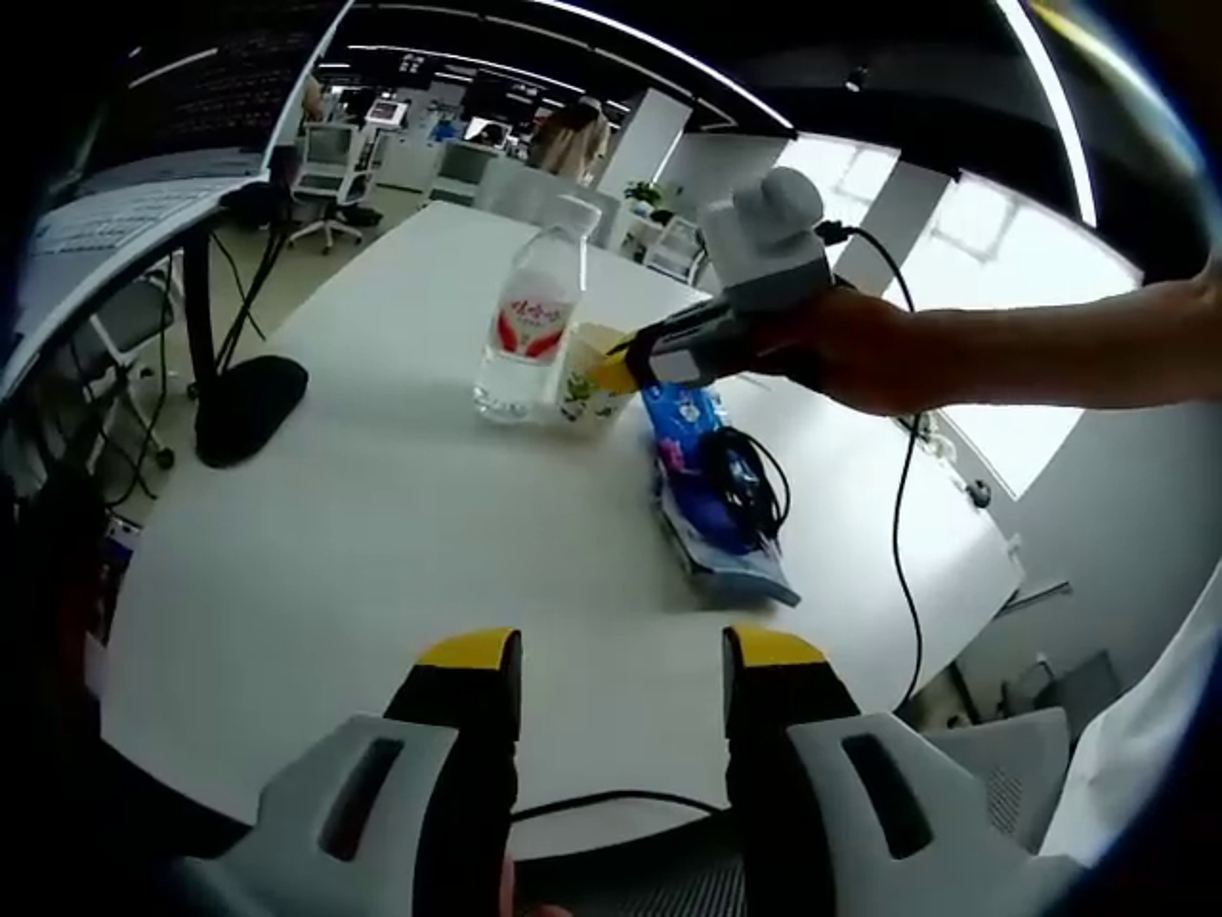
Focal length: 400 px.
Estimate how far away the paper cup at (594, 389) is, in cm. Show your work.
Physical size ~ 9.2 cm
Edge pixels: (594, 323), (594, 432)
Size in the image = 432 - 323 = 109 px
Depth = focal length * physical size / size in the image = 400 * 9.2 / 109 = 33.8 cm
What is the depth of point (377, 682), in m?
0.134
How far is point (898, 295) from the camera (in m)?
2.317
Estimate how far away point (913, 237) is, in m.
2.168
